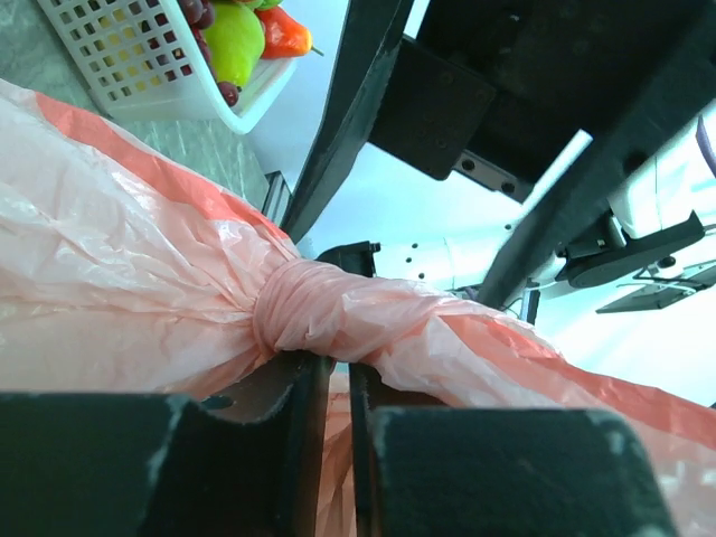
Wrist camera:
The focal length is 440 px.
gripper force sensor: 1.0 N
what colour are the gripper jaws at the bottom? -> black or very dark grey
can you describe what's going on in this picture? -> a thin, crinkly plastic bag is twisted or tied in the middle, right by the gripper's jaws. behind it there's a container with some produce on a greyish surface, and parts of robot arms can be seen against a pale background.
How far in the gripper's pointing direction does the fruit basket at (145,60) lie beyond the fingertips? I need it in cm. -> 21.2 cm
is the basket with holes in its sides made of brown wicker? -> no, it's a white basket that looks like plastic.
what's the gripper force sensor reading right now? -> the gripper force sensor reads 1.0 N.
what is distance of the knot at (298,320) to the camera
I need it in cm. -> 11.7 cm
